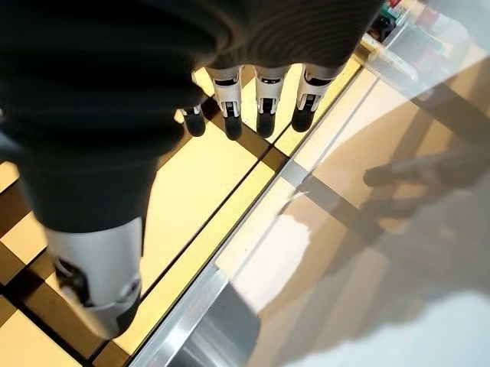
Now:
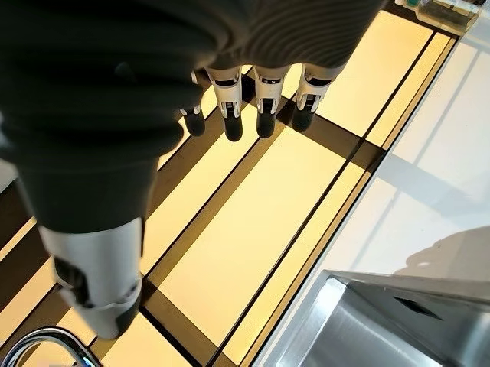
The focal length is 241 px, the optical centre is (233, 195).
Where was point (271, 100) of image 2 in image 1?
on the gripper
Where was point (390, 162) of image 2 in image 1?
[291, 167]
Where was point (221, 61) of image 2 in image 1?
on the gripper
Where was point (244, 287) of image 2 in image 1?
[148, 277]
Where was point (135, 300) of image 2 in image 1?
on the gripper
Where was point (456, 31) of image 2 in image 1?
[363, 58]
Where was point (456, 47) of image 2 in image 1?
[360, 72]
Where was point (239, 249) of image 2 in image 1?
[147, 239]
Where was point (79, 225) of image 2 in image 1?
on the gripper
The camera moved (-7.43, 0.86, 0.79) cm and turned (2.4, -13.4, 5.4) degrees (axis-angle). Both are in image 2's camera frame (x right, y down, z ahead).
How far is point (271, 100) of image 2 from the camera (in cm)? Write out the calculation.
Same point in image 1: it moves with the camera, so can't triangulate
Depth ≈ 16.1 cm
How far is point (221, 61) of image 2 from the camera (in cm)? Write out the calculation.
Same point in image 1: it moves with the camera, so can't triangulate
Depth ≈ 10.1 cm
